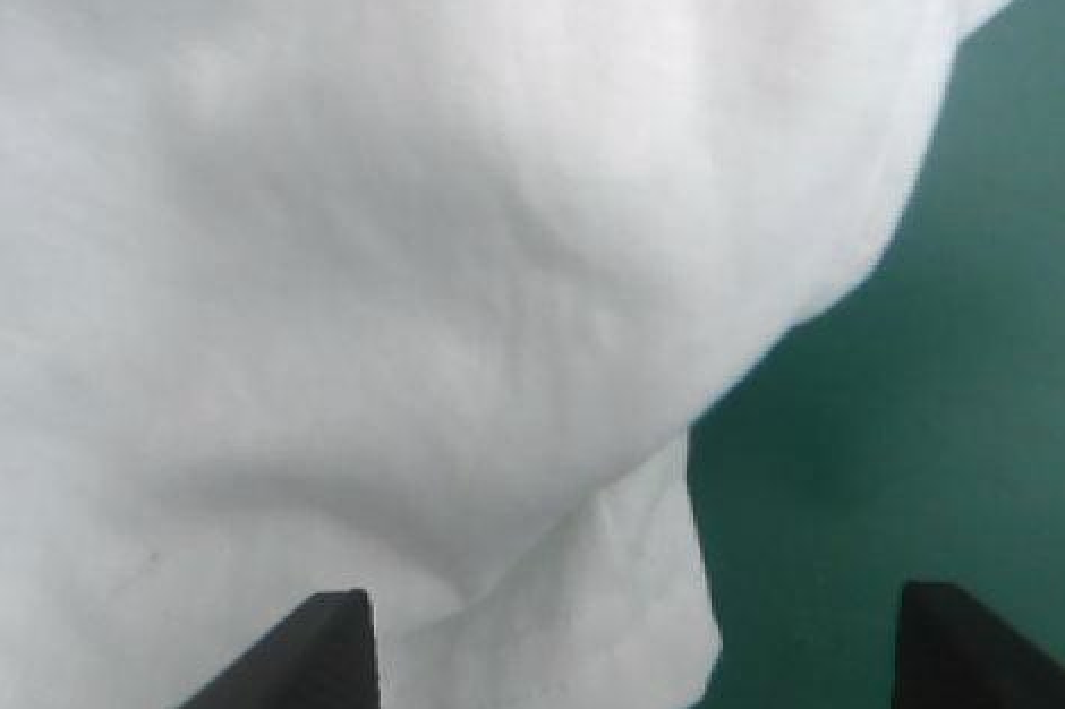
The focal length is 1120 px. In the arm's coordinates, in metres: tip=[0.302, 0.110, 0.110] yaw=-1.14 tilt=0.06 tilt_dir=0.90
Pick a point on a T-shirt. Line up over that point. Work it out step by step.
T-shirt: pixel (345, 268)
Spot straight below the gripper: (627, 581)
Offset right in the picture ≈ -0.033 m
Offset up in the picture ≈ 0.041 m
Picture right, in the arm's axes = (cos(yaw), sin(yaw)) = (cos(-1.14), sin(-1.14)) = (0.418, -0.909)
Picture up, in the arm's axes = (-sin(yaw), cos(yaw)) = (0.909, 0.418)
Move = offset right × picture right + offset up × picture up = -0.033 × (0.418, -0.909) + 0.041 × (0.909, 0.418) = (0.023, 0.047) m
Target = tip + move = (0.302, 0.110) + (0.023, 0.047) = (0.325, 0.157) m
Distance to move = √(0.023² + 0.047²) = 0.052 m
Lined up already (within 0.02 m)? 0.052 ≥ 0.02, so no
